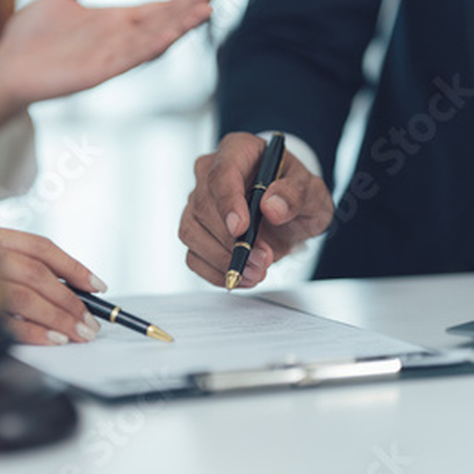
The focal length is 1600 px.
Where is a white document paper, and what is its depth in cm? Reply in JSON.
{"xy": [205, 344], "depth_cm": 94.9}
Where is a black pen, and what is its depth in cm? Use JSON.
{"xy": [254, 207], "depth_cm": 110.1}
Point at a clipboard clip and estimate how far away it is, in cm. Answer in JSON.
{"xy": [297, 375], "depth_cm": 88.0}
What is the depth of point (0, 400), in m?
0.786
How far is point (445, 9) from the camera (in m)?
1.414
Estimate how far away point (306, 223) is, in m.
1.191
